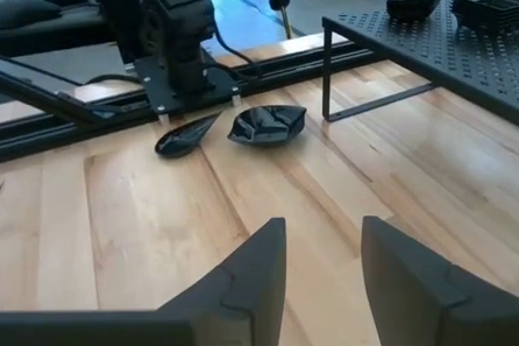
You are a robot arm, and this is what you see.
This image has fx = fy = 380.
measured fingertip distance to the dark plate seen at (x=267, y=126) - 0.361 metres
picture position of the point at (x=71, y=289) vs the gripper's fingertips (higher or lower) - lower
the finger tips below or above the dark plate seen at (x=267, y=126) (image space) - below
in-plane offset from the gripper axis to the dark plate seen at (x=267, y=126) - left 0.040 metres; down 0.058 metres
